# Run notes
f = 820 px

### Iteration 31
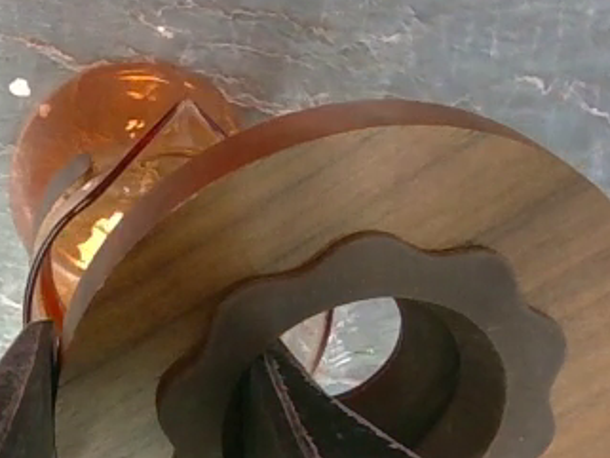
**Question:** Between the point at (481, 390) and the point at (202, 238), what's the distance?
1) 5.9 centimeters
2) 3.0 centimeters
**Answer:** 1) 5.9 centimeters

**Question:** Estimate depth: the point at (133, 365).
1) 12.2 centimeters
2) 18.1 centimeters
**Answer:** 1) 12.2 centimeters

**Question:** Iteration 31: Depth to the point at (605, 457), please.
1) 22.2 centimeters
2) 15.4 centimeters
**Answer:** 2) 15.4 centimeters


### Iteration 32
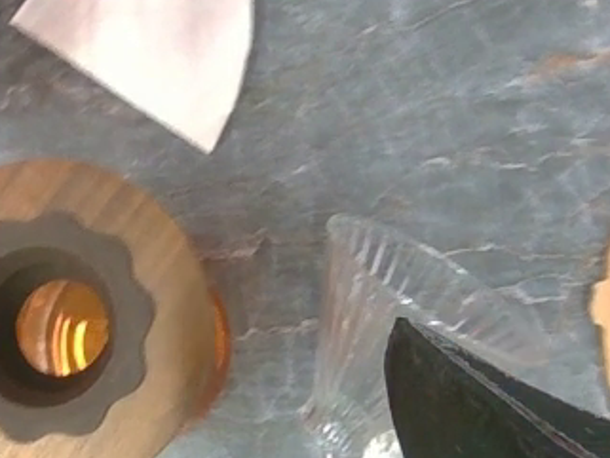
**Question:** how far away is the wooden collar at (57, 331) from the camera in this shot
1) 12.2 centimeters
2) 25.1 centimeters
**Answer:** 2) 25.1 centimeters

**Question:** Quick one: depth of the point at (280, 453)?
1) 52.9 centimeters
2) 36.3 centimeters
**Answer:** 2) 36.3 centimeters


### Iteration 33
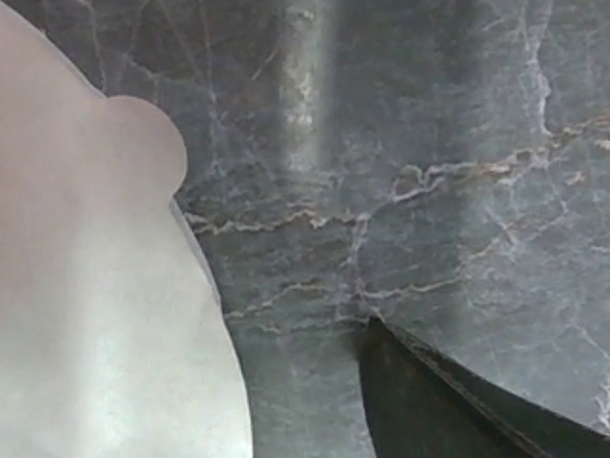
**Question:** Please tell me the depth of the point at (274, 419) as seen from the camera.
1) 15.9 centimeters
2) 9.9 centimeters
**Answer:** 1) 15.9 centimeters


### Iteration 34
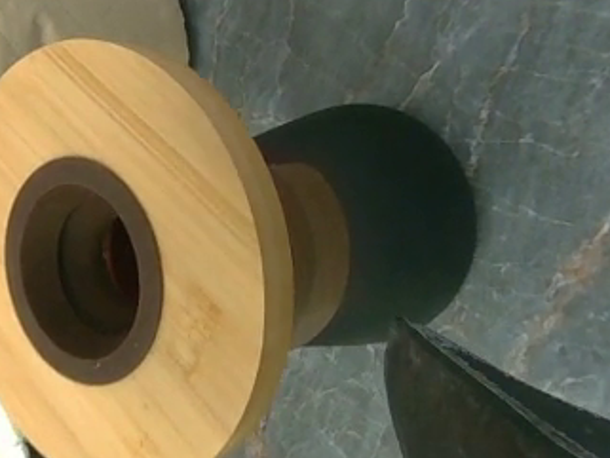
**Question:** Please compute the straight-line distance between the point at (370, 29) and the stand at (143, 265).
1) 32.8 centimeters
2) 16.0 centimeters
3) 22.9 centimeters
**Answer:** 2) 16.0 centimeters

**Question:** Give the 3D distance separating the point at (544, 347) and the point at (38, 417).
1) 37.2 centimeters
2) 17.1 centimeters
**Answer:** 2) 17.1 centimeters

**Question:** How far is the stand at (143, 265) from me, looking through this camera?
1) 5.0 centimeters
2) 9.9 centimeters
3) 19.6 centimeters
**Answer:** 3) 19.6 centimeters


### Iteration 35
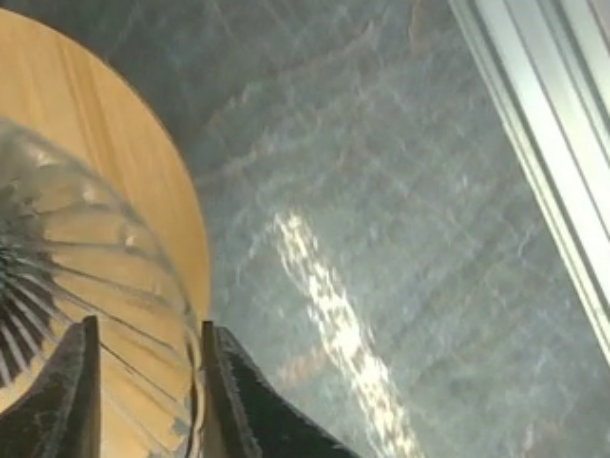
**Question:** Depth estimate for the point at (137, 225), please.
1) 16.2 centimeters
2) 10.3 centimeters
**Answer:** 1) 16.2 centimeters

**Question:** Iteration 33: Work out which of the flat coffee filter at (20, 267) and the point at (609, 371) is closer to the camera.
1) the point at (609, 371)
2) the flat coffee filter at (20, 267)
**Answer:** 2) the flat coffee filter at (20, 267)

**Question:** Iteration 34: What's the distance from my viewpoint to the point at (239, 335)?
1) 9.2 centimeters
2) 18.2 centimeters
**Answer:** 2) 18.2 centimeters


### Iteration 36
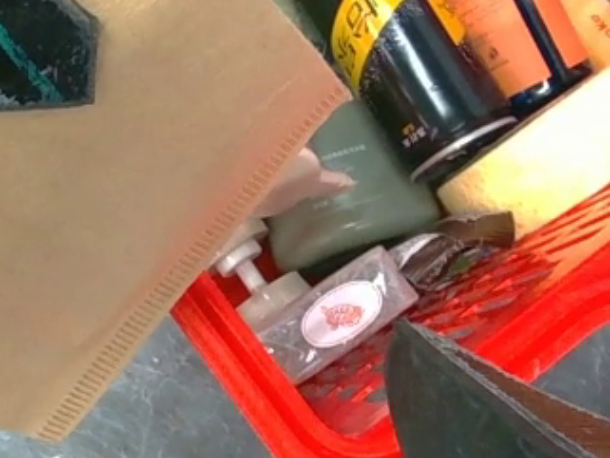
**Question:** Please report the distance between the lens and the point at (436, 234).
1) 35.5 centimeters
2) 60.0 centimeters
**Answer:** 1) 35.5 centimeters

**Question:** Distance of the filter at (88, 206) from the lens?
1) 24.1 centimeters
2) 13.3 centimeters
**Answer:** 2) 13.3 centimeters

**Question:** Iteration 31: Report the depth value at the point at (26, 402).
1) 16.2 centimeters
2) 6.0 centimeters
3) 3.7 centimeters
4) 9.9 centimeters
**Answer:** 4) 9.9 centimeters

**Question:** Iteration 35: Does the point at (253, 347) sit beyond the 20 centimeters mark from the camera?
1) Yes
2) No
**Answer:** 1) Yes

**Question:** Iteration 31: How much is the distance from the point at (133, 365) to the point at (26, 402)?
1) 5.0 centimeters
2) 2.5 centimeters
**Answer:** 2) 2.5 centimeters

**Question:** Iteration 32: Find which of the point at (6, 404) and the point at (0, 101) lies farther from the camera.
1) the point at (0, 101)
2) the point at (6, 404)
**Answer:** 1) the point at (0, 101)

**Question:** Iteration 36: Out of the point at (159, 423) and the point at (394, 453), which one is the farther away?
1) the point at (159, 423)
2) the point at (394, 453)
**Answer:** 1) the point at (159, 423)

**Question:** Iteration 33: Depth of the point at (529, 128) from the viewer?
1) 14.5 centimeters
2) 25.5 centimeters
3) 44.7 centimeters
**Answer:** 1) 14.5 centimeters

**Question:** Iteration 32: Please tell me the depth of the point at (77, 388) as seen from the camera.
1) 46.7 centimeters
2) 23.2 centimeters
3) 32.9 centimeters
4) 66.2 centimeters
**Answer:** 2) 23.2 centimeters

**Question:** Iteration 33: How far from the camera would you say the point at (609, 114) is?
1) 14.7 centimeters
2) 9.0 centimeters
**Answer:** 1) 14.7 centimeters

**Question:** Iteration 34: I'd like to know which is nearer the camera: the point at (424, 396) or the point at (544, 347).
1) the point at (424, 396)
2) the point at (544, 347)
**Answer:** 1) the point at (424, 396)

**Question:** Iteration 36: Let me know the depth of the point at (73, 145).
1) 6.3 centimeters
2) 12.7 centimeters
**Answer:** 2) 12.7 centimeters

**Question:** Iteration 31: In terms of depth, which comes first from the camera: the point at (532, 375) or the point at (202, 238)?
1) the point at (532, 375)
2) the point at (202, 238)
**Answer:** 2) the point at (202, 238)

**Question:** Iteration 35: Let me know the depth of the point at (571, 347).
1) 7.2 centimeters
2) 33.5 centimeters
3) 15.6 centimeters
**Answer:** 2) 33.5 centimeters

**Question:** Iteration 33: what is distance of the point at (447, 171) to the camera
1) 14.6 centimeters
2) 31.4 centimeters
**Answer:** 1) 14.6 centimeters

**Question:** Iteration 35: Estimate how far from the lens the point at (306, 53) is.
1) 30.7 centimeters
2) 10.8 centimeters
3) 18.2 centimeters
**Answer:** 1) 30.7 centimeters

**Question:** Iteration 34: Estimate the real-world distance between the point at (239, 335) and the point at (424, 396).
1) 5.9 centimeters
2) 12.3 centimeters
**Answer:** 1) 5.9 centimeters

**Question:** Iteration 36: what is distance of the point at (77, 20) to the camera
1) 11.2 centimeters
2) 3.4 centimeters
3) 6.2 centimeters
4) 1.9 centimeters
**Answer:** 1) 11.2 centimeters

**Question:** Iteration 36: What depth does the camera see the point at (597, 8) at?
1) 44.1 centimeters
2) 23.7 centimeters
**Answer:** 1) 44.1 centimeters

